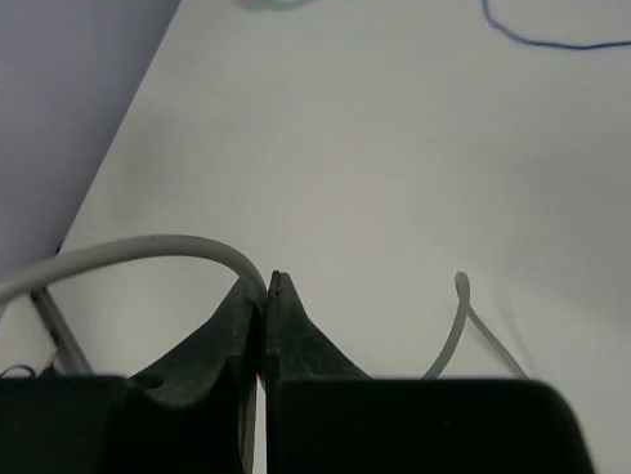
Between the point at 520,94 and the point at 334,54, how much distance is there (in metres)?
0.17

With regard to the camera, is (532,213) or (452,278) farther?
(452,278)

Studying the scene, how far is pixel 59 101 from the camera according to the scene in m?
0.66

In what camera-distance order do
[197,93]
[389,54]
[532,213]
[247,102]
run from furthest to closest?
[197,93] → [247,102] → [389,54] → [532,213]

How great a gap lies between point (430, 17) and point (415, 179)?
0.13 m

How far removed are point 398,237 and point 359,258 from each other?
0.107 feet

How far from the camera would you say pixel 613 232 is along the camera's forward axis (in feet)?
0.88

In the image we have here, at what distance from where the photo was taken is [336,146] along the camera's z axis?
1.331 ft

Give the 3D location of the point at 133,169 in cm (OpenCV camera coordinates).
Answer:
(-22.3, -8.3, 60.7)

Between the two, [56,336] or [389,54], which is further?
[56,336]

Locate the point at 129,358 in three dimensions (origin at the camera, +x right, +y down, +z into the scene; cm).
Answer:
(-19.0, 12.4, 51.2)

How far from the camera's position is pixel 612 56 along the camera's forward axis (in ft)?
0.95

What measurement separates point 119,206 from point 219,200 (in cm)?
19.0

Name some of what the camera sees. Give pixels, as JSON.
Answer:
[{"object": "cable", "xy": [128, 251]}]

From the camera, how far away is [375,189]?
371 mm

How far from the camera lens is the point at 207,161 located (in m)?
0.51

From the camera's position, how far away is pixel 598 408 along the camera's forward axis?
0.26m

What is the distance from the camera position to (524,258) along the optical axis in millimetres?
294
